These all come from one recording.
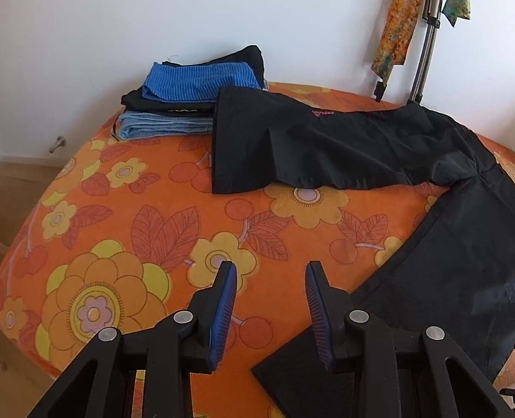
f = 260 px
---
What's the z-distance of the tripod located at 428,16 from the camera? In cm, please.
It's about 32 centimeters away.
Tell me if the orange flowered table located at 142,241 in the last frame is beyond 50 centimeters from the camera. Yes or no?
No.
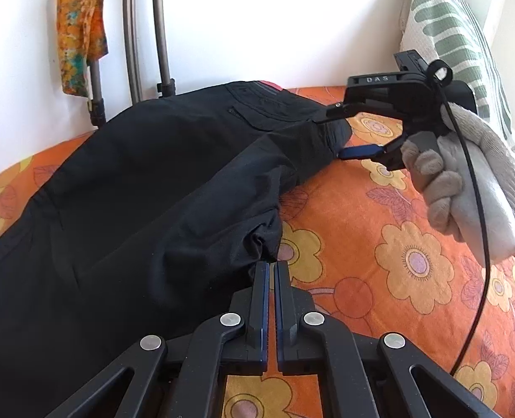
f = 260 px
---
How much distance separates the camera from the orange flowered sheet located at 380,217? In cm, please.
25 centimeters.
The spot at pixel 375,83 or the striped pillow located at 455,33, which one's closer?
The spot at pixel 375,83 sits closer.
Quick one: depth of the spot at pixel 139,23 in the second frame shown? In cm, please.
It's 24 centimeters away.
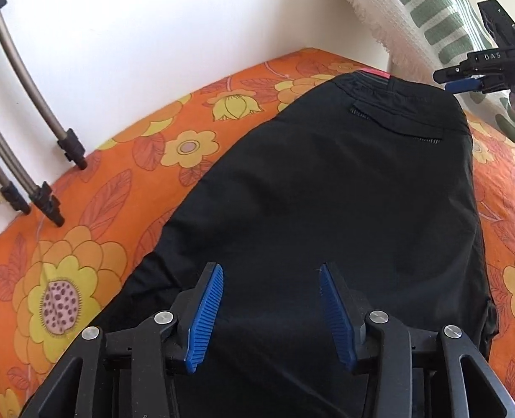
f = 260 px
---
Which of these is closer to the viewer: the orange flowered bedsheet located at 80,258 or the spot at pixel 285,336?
Going with the spot at pixel 285,336.
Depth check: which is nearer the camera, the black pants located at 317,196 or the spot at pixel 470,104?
That's the black pants located at 317,196.
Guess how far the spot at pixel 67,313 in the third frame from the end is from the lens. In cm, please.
Depth: 19 centimeters.
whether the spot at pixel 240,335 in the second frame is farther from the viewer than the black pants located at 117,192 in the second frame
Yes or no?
No.
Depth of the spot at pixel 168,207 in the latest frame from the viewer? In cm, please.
23 centimeters.
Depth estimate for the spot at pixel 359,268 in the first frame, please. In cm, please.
It's roughly 24 centimeters from the lens.
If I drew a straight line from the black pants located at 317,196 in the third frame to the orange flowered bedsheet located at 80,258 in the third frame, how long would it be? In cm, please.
Around 23 centimeters.
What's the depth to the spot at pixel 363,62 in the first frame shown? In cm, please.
I'd estimate 49 centimeters.
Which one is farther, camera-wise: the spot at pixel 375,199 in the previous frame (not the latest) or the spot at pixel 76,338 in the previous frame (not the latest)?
The spot at pixel 375,199 in the previous frame (not the latest).
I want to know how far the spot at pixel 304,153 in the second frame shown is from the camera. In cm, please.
Around 27 centimeters.
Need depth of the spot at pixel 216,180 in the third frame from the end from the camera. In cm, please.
31 centimeters, roughly.
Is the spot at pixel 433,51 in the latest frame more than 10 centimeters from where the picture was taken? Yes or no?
Yes.
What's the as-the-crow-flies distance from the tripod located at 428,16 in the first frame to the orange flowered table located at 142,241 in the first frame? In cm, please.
It comes to 63 centimeters.
